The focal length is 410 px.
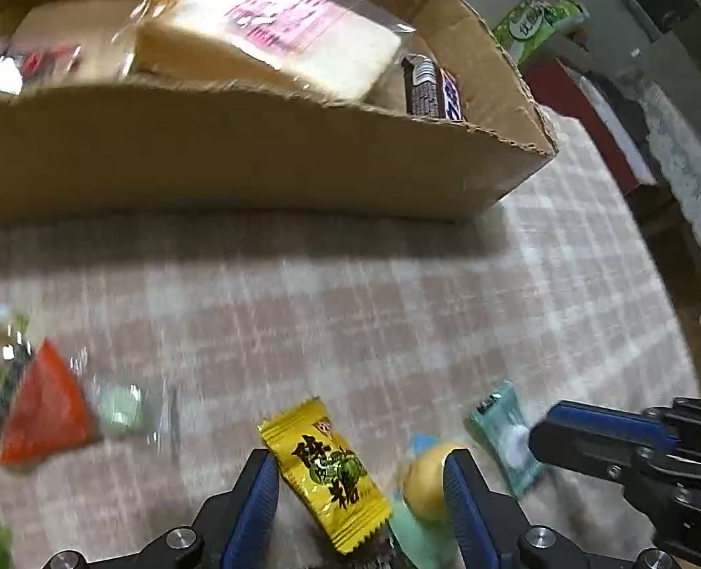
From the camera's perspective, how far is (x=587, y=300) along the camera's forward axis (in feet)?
0.779

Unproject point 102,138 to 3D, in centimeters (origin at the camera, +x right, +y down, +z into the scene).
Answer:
(-6.5, -4.2, 9.1)

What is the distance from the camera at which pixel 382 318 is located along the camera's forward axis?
0.160 metres

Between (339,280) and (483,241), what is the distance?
91 millimetres

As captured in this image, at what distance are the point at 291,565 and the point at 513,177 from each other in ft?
0.557

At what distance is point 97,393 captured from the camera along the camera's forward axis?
9.9cm

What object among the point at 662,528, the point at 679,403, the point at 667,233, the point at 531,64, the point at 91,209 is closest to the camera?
the point at 662,528

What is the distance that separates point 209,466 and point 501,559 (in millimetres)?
87

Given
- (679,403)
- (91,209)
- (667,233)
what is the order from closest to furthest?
(91,209) → (679,403) → (667,233)

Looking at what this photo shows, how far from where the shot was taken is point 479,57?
0.648ft

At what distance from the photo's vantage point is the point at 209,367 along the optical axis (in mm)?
124

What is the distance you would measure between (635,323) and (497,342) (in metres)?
0.167

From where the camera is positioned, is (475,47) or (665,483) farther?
(475,47)

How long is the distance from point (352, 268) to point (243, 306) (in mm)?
48

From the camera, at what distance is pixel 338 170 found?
5.41 inches

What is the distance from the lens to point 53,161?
91mm

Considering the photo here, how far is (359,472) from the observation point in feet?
0.389

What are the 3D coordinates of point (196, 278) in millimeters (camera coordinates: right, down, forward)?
(-52, -3, 134)

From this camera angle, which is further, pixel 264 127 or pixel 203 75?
pixel 203 75

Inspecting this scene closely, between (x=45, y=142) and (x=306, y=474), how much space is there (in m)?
0.122

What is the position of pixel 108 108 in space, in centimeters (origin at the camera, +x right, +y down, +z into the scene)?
(-5.8, -4.6, 8.2)

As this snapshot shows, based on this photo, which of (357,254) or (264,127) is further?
(357,254)

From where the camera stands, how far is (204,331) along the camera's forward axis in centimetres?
12.8
